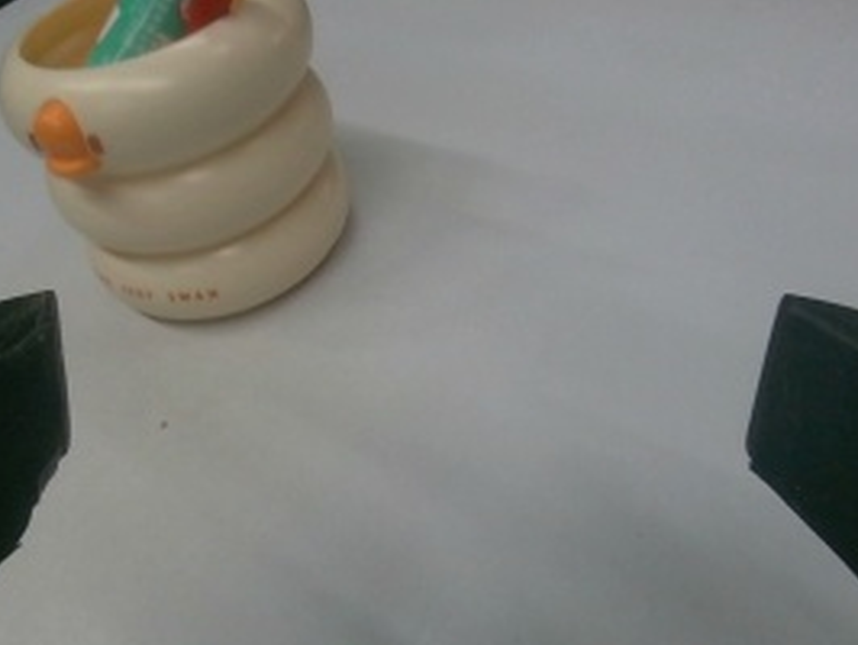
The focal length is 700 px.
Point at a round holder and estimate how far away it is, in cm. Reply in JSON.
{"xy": [182, 137], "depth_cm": 19.8}
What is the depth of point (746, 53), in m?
0.309
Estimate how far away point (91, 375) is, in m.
0.248
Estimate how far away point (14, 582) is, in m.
0.196
